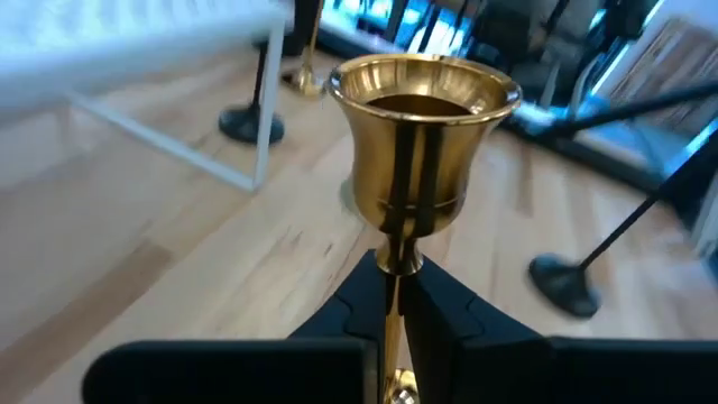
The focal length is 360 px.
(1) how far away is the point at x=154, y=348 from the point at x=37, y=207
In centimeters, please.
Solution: 31cm
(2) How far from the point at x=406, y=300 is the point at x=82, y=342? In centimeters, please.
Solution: 21cm
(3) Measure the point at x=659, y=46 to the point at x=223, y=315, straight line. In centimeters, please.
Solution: 471cm
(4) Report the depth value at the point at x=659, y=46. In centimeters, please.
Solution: 350cm
